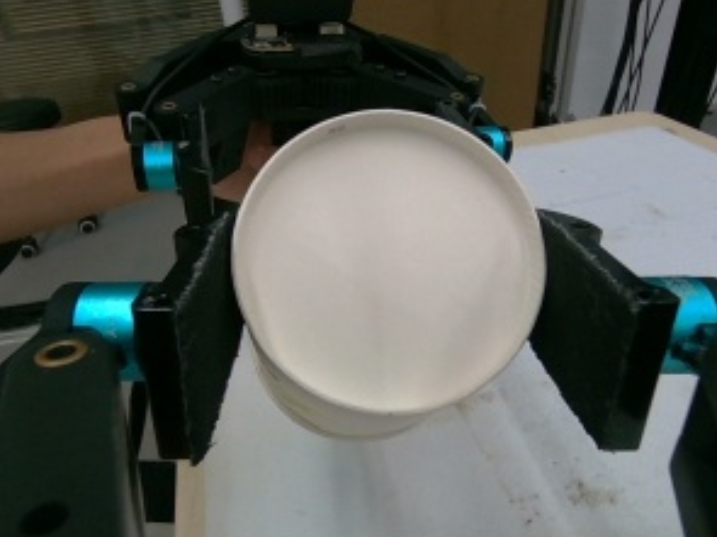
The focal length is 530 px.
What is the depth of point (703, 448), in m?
0.070
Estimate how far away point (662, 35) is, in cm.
126.6
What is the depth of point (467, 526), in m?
0.236
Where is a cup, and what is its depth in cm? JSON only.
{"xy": [390, 290], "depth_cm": 9.4}
